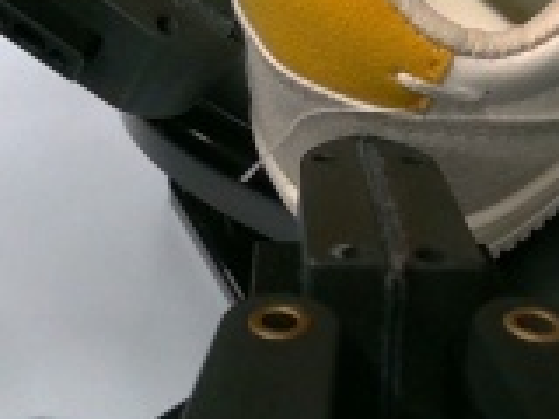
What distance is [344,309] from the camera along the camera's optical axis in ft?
0.252

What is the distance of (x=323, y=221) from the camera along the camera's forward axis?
8.4 centimetres

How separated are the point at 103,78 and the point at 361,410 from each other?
2.81 inches

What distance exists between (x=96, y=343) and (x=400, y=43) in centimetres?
18.7

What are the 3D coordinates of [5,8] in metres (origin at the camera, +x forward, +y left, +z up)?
(0.111, 0.041, 0.030)

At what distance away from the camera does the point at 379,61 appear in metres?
0.112

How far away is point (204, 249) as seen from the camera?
0.907 ft

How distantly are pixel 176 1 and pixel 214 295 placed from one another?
167mm

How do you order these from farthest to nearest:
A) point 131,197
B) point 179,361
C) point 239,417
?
point 131,197 → point 179,361 → point 239,417

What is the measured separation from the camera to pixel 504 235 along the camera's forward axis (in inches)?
5.68

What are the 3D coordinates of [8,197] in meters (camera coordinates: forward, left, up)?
(0.300, 0.107, 0.005)

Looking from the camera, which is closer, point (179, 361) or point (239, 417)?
point (239, 417)

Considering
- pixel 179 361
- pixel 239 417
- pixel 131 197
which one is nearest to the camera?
pixel 239 417

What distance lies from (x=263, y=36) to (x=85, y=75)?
30 mm

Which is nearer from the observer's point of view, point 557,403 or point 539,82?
point 557,403

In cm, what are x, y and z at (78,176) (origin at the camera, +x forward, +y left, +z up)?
(30.5, 8.1, 1.4)

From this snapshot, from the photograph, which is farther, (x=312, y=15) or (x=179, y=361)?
(x=179, y=361)

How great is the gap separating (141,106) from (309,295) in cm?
6.3

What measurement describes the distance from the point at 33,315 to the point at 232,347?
22.0cm

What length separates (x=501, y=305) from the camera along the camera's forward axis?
0.073 m

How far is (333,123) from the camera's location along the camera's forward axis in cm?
12.1

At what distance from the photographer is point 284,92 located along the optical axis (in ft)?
0.411

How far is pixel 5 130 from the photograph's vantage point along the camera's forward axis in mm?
321
